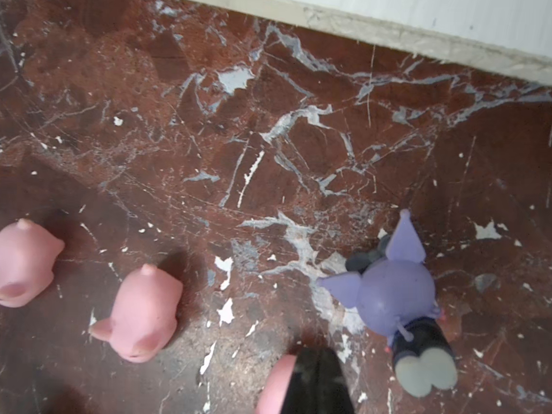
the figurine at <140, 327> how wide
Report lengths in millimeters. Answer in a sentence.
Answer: I'd say 34 mm.
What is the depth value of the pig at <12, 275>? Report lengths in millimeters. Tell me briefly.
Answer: Around 177 mm.
